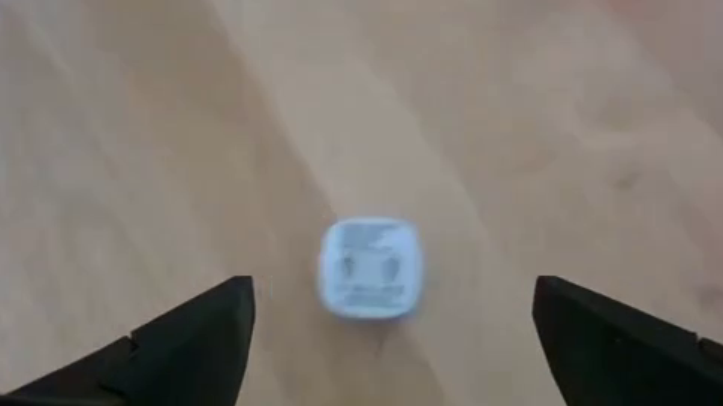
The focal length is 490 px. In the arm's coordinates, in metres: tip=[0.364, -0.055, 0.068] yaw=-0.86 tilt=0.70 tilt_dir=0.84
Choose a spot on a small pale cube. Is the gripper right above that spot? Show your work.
Small pale cube: pixel (373, 265)
Spot straight below the gripper: (397, 328)
Gap right in the image ≈ -0.009 m
Gap up in the image ≈ 0.021 m
Image right, in the arm's axes = (cos(yaw), sin(yaw)) = (cos(-0.86), sin(-0.86)) = (0.652, -0.758)
Image up, in the arm's axes = (-sin(yaw), cos(yaw)) = (0.758, 0.652)
Move = gap right · image right + gap up · image up = -0.009 · (0.652, -0.758) + 0.021 · (0.758, 0.652) = (0.010, 0.021) m
Goal = tip + move = (0.364, -0.055) + (0.010, 0.021) = (0.374, -0.034) m
Distance to move = √(0.010² + 0.021²) = 0.023 m
Lined up (within 0.02 m)? 0.023 ≥ 0.02, so no
